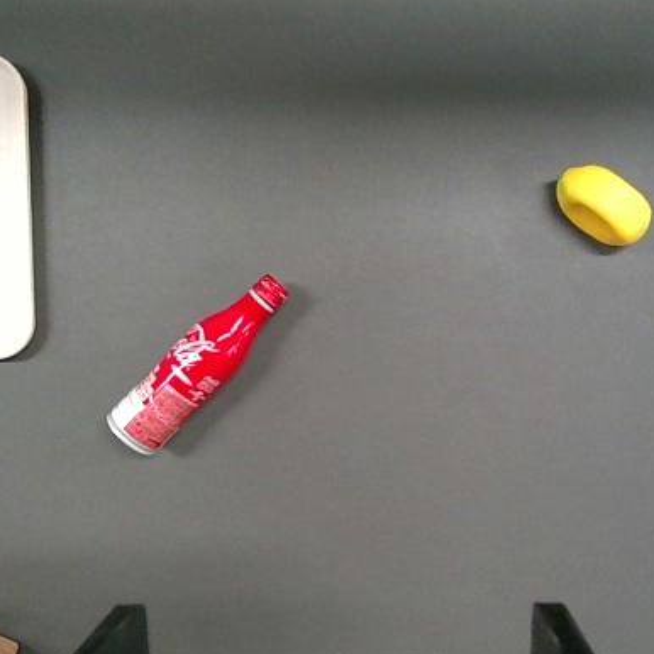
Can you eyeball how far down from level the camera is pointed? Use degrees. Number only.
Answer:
85
